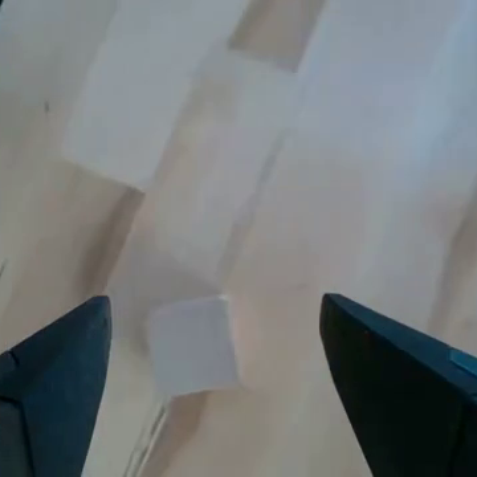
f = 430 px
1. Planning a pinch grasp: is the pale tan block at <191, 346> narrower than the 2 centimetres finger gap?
no
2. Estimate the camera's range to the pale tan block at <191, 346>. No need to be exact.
About 17 centimetres.
